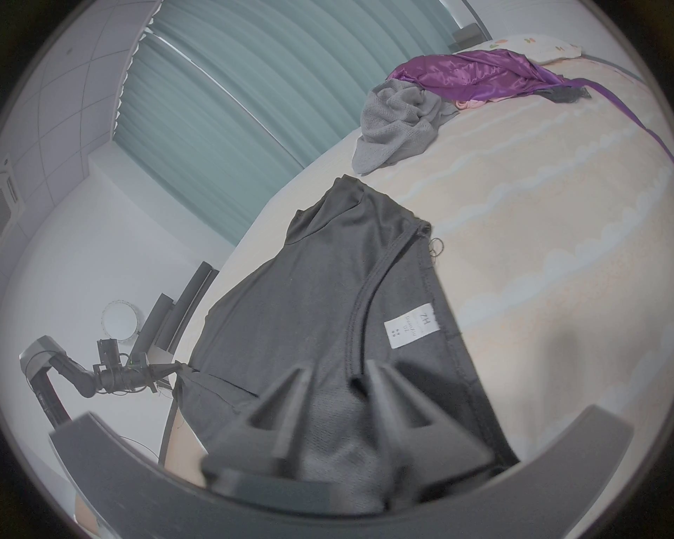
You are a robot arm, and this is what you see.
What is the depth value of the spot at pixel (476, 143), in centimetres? 16.0 cm or so.
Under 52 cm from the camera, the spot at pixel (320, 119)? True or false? False.
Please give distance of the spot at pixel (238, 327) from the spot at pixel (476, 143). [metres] Looks like 0.434 m.
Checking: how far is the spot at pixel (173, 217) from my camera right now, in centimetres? I'd say 183.8 cm.
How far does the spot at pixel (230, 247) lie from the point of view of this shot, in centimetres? Looks like 241.4 cm.
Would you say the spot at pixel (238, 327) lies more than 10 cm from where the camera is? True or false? True.
